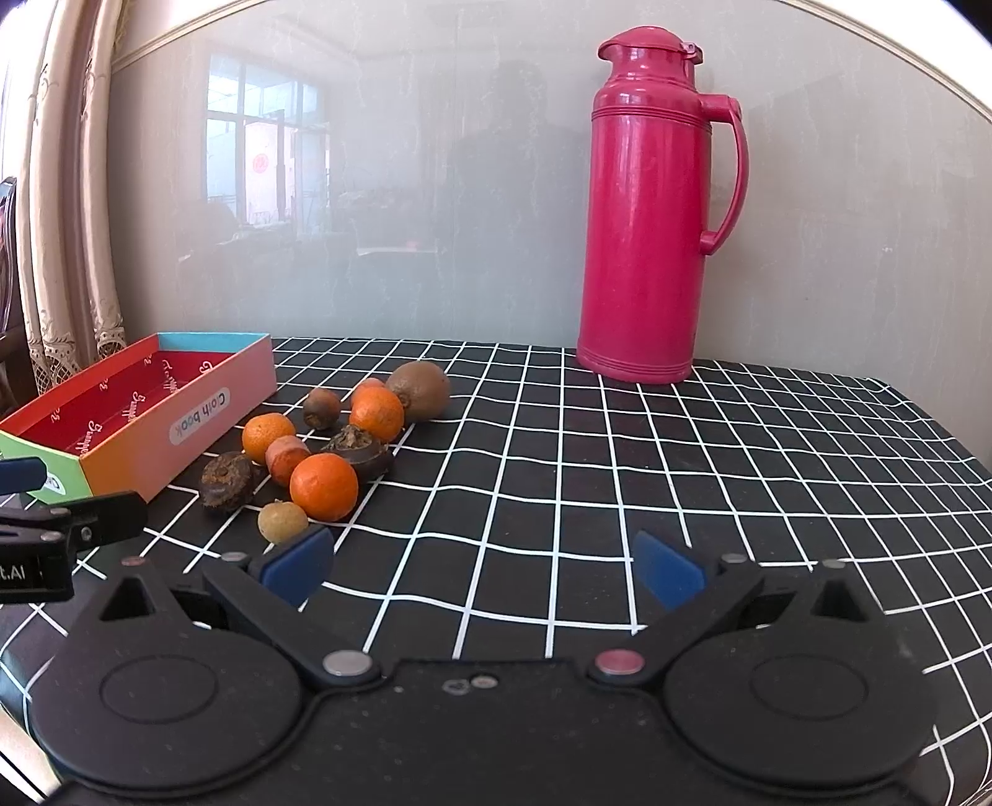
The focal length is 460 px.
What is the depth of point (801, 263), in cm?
47.2
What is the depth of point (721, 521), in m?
0.257
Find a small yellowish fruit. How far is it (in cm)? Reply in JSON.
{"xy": [283, 521], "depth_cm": 22.2}
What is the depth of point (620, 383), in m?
0.450
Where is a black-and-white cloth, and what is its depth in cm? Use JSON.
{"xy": [682, 465], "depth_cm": 31.4}
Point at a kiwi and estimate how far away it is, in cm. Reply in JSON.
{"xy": [420, 390], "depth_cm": 34.5}
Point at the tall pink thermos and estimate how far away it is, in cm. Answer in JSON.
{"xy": [651, 210], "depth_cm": 38.8}
